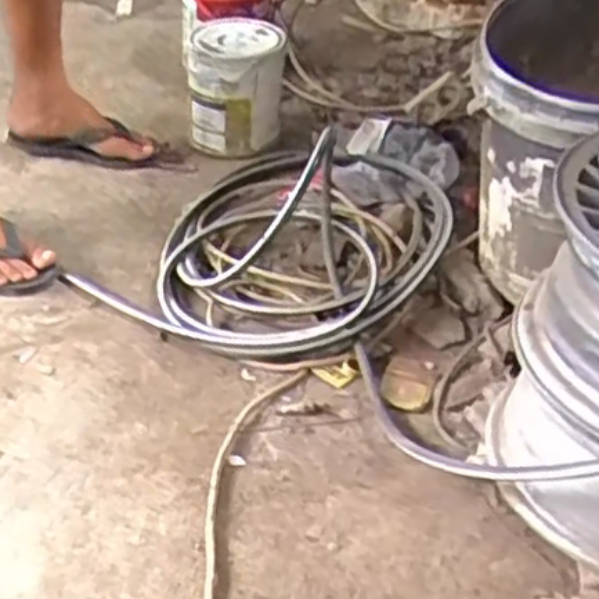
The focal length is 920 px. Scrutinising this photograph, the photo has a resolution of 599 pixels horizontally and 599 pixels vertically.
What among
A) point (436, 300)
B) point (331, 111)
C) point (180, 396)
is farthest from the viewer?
point (331, 111)

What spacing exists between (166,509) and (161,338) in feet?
1.119

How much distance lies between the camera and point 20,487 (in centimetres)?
102.5

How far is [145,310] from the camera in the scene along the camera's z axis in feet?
4.390

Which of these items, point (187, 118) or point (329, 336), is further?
point (187, 118)

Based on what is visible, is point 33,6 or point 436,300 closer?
point 436,300

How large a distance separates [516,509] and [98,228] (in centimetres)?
83.5

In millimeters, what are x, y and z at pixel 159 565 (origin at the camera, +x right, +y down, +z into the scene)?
(-147, 282, 951)

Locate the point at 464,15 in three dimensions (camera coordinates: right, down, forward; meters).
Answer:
(0.332, -0.578, 2.017)

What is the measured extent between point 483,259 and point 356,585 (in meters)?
0.625

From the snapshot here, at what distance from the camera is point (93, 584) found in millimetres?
912

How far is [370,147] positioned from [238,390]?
68.9 centimetres

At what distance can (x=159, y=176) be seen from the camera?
1692 mm

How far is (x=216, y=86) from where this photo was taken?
5.693 feet

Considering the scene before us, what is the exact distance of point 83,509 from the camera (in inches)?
39.29

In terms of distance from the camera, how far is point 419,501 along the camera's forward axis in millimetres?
1082

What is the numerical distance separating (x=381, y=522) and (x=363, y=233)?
0.559 m

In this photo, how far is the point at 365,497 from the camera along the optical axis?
1.079m

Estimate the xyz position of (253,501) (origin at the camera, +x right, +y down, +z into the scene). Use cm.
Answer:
(-5.3, 23.6, 106.5)

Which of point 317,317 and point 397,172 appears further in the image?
point 397,172

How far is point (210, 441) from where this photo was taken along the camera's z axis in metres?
1.139

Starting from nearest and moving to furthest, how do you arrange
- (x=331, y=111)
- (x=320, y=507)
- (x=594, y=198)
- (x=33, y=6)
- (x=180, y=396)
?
(x=594, y=198), (x=320, y=507), (x=180, y=396), (x=33, y=6), (x=331, y=111)

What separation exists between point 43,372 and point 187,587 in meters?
0.409
